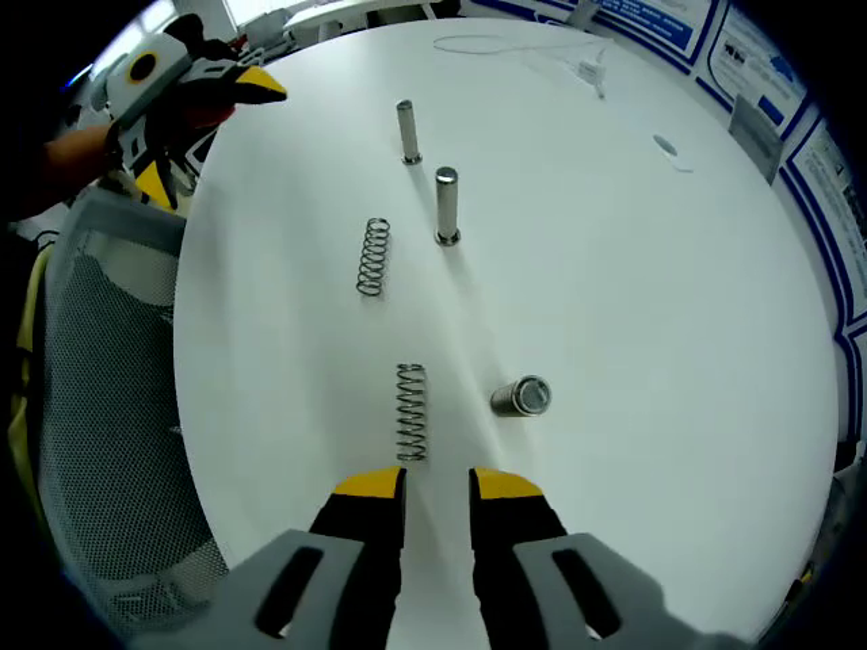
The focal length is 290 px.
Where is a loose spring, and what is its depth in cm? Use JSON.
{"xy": [411, 410], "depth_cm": 15.2}
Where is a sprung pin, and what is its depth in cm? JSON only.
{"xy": [522, 396], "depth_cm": 10.1}
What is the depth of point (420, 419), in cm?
15.1
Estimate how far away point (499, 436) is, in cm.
14.7
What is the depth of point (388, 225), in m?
0.182
